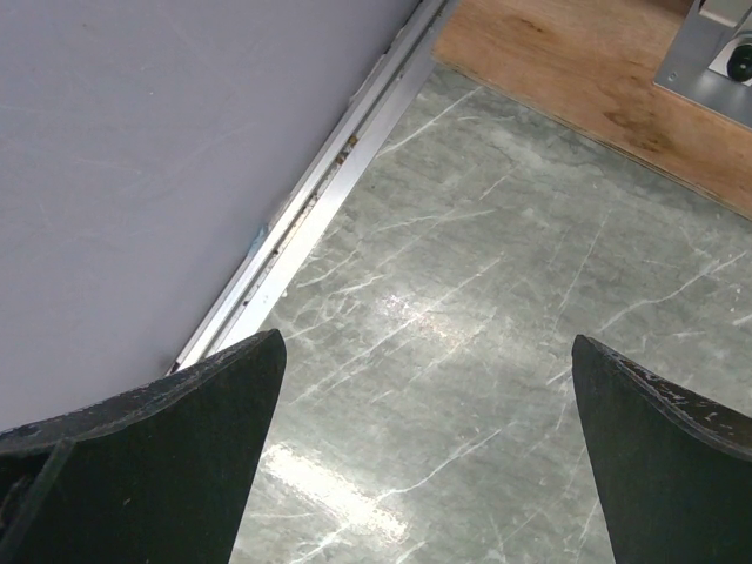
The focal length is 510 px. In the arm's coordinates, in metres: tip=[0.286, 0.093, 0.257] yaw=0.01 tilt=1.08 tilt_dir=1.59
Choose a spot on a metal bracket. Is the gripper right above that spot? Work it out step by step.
Metal bracket: pixel (743, 44)
Going straight down, the gripper lands at: (443, 370)
Gap right in the picture ≈ 0.212 m
Gap up in the picture ≈ 0.229 m
Picture right, in the arm's axes = (cos(yaw), sin(yaw)) = (cos(0.01), sin(0.01)) = (1.000, 0.010)
Picture up, in the arm's axes = (-sin(yaw), cos(yaw)) = (-0.010, 1.000)
Move = gap right × picture right + gap up × picture up = 0.212 × (1.000, 0.010) + 0.229 × (-0.010, 1.000) = (0.210, 0.231) m
Goal = tip + move = (0.286, 0.093) + (0.210, 0.231) = (0.496, 0.324) m
Length of the move = √(0.210² + 0.231²) = 0.312 m
Lined up (within 0.02 m)? 0.312 ≥ 0.02, so no
